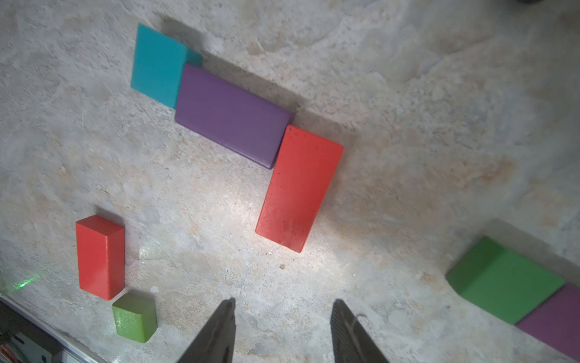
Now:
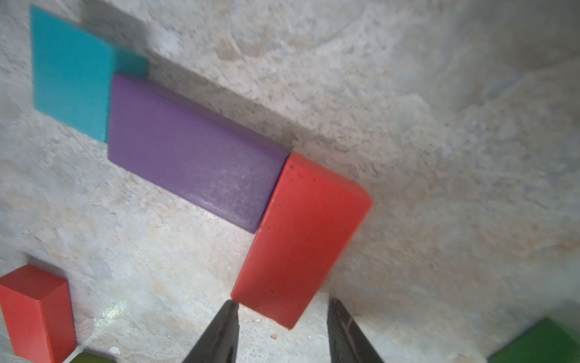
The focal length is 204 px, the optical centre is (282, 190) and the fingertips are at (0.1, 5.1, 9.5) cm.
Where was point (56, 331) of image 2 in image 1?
[112, 270]
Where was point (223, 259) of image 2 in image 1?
[246, 201]
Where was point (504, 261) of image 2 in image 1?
[448, 190]
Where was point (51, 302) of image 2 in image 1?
[112, 242]
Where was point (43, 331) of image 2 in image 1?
[106, 265]
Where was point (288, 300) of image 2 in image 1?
[295, 229]
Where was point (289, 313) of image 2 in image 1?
[296, 240]
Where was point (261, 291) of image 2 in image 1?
[275, 223]
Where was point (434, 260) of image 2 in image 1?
[398, 193]
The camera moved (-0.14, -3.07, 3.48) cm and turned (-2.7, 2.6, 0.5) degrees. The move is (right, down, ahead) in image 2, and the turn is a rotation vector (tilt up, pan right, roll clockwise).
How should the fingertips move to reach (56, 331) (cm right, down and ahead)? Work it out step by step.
Same point in image 1: (112, 270)
Lens distortion: small
Without the rotation = (112, 270) rotated by (2.7, -2.6, -0.5) degrees = (100, 264)
Disparity in y = 264 − 331 = -67 px
Pixels from centre = 264 − 190 = 74 px
Depth = (focal length × move down − pixels from centre × move ahead) ÷ disparity = (204 × (-3.07) − 74 × 3.48) ÷ (-67) = (-626.28 − 257.52) ÷ (-67) = -883.8 ÷ (-67) = 13.2 cm
Right of the camera ≈ -14.7 cm
Down from the camera ≈ 8.6 cm
From the fingertips = (right, down, depth) − fingertips = (-14.7, 8.6, 13.2) − (0.1, 5.1, 9.5) = (-14.8, 3.5, 3.7) cm
Between the fingers? no
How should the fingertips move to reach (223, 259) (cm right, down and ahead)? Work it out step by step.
Same point in image 1: (246, 201)
Lens distortion: small
Without the rotation = (246, 201) rotated by (2.7, -2.6, -0.5) degrees = (236, 192)
Disparity in y = 192 − 259 = -67 px
Pixels from centre = 192 − 190 = 2 px
Depth = (focal length × move down − pixels from centre × move ahead) ÷ disparity = (204 × (-3.07) − 2 × 3.48) ÷ (-67) = (-626.28 − 6.96) ÷ (-67) = -633.24 ÷ (-67) = 9.5 cm
Right of the camera ≈ -2.7 cm
Down from the camera ≈ 3.0 cm
From the fingertips = (right, down, depth) − fingertips = (-2.7, 3.0, 9.5) − (0.1, 5.1, 9.5) = (-2.8, -2.1, 0.0) cm
Between the fingers? no
